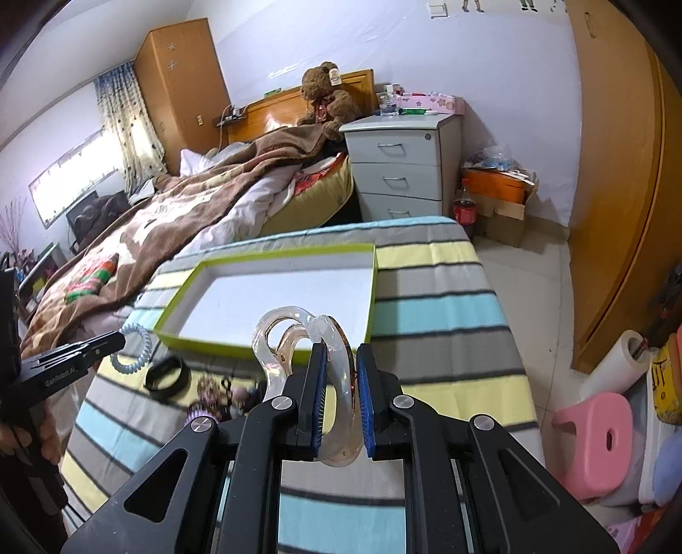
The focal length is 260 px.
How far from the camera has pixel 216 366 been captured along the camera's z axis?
0.260 metres

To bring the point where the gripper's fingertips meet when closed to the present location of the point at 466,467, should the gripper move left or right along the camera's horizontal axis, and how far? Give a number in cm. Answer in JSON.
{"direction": "right", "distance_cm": 3.3}

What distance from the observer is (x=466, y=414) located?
0.568 ft

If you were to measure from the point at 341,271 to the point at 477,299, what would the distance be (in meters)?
0.170

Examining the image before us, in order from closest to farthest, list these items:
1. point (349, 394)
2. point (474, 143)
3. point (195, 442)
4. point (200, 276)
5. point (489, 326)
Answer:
point (195, 442)
point (349, 394)
point (489, 326)
point (200, 276)
point (474, 143)

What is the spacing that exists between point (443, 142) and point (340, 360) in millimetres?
954

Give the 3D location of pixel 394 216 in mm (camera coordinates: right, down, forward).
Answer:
(236, -297, 1070)

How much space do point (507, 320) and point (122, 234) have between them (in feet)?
5.574

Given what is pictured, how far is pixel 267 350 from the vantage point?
0.442ft

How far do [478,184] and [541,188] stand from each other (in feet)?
1.311

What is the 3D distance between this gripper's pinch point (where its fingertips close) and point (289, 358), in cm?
2.8

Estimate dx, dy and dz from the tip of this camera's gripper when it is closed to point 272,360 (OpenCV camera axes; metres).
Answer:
(-0.036, 0.002, 0.002)

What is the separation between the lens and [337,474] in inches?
6.35

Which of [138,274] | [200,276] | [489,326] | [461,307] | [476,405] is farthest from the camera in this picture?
[138,274]

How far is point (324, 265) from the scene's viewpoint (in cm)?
34.2

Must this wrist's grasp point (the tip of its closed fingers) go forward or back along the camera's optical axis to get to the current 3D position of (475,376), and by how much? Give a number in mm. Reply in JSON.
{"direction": "forward", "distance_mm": 65}

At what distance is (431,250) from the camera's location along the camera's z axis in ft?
1.089

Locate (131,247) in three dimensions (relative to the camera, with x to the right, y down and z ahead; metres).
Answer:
(-0.851, -0.158, 0.822)

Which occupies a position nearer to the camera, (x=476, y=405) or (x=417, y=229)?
(x=476, y=405)

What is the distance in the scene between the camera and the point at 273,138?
3.495ft

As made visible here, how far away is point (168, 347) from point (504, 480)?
371mm

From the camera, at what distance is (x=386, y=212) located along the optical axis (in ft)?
3.542

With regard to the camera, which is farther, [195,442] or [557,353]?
[557,353]

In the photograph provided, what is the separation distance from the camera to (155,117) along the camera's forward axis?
164.9cm

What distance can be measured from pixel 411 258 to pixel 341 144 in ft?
3.069

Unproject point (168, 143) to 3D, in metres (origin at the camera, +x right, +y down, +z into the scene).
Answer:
(-1.617, -1.347, 1.817)

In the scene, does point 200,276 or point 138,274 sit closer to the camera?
point 200,276
